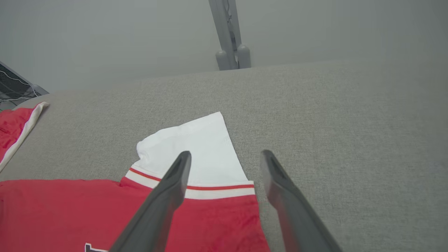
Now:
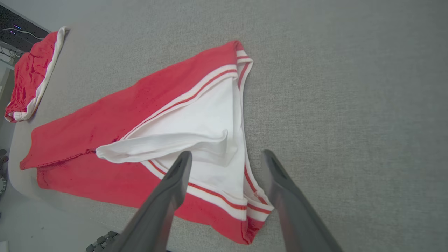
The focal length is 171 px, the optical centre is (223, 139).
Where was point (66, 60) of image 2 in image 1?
[33, 148]
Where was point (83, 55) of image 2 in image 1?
[56, 154]
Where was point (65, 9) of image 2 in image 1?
[52, 65]
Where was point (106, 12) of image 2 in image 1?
[97, 108]
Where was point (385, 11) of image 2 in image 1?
[399, 237]
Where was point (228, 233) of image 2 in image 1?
out of view
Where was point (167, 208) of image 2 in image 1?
on the gripper
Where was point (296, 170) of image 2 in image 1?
out of view
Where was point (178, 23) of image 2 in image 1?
hidden
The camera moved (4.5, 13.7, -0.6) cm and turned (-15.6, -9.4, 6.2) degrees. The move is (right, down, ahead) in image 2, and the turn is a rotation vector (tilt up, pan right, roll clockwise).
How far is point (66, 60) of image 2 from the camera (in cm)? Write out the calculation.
In image 1: (33, 148)
Lens distortion: too large to triangulate
Depth ≈ 36.7 cm
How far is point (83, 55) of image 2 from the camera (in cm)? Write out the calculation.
In image 1: (56, 154)
Lens distortion: too large to triangulate
Depth ≈ 33.0 cm
